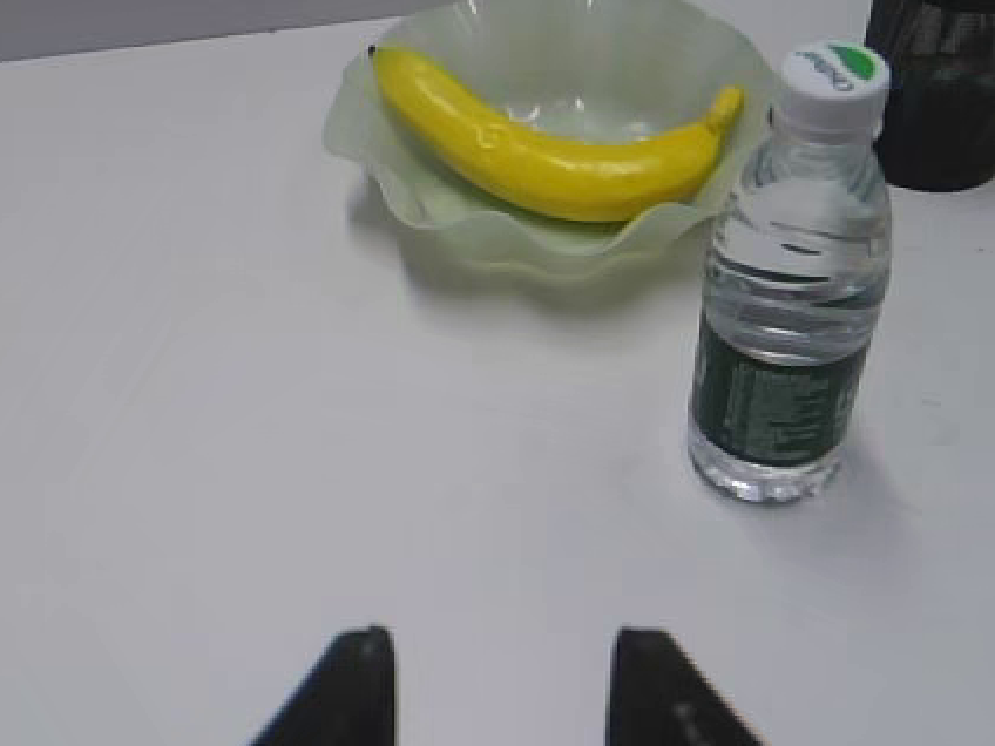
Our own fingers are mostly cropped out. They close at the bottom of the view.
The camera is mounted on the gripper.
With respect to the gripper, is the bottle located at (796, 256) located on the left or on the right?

right

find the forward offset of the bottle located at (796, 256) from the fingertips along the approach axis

around 25.3 cm

